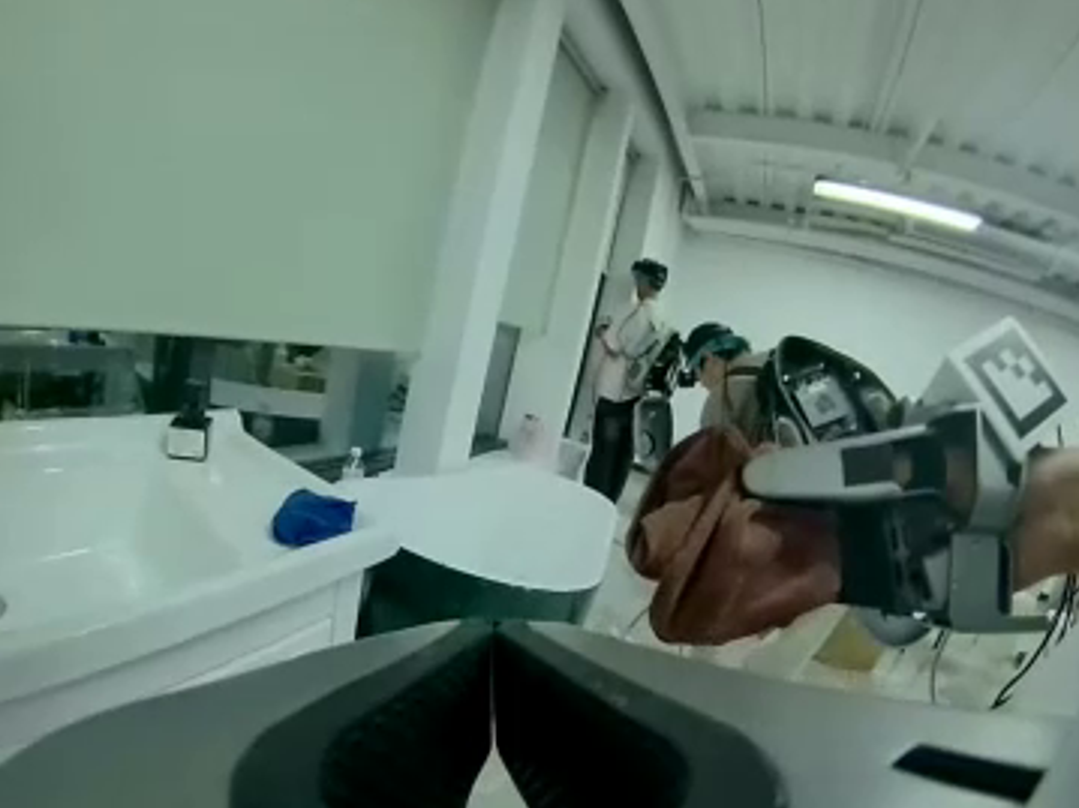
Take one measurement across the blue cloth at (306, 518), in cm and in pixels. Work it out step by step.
Actual size ≈ 10.4 cm
Edges: (275, 518), (353, 518)
Size in the image = 353 − 275 = 78 px
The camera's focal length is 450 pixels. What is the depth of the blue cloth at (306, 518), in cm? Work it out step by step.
Distance from the camera = focal length × actual size ÷ size in the image = 450 × 10.4 ÷ 78 = 60.0 cm
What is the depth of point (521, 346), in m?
2.528
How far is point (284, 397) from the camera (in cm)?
175.1
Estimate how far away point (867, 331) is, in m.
3.386
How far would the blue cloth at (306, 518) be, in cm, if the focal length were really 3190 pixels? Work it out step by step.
Distance from the camera = focal length × actual size ÷ size in the image = 3190 × 10.4 ÷ 78 = 425.3 cm
